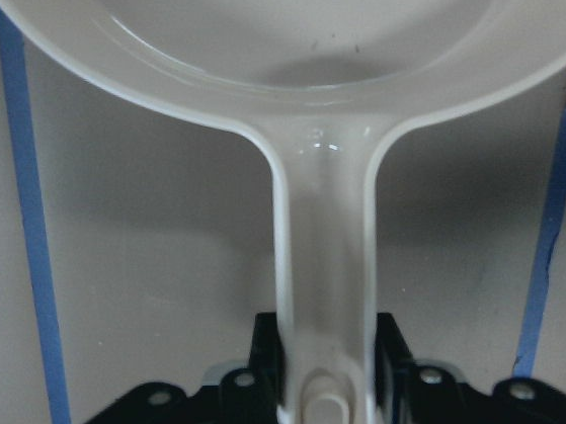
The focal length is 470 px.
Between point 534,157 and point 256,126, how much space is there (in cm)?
13.8

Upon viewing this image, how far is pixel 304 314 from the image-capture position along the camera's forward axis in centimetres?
14.6

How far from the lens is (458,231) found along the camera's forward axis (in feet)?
0.718

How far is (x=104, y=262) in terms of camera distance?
219mm

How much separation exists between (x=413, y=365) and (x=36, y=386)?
202 mm

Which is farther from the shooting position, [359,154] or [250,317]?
[250,317]

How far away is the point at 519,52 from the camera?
161mm

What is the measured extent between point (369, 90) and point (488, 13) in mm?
54

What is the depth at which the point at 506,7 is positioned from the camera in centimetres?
18.0

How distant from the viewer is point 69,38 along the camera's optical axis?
15.1 cm

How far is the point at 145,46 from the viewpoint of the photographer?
186 millimetres

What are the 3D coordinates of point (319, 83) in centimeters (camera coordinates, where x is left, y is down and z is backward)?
(-1.5, -5.2, -19.3)

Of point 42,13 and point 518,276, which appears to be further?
point 518,276

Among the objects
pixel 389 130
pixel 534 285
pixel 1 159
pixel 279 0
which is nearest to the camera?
pixel 389 130

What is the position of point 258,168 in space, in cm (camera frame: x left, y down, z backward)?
(1.1, -1.9, -21.0)

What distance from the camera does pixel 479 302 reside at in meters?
0.229

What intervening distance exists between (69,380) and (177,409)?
159 millimetres

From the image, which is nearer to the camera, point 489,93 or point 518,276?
point 489,93

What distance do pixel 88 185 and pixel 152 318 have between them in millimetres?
69

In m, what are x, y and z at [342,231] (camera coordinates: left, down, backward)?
(-0.018, 0.006, -0.146)

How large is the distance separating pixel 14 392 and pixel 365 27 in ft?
0.782

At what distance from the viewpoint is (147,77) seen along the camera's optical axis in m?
0.167

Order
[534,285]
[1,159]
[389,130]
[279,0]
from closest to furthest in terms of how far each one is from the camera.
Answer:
[389,130], [279,0], [1,159], [534,285]
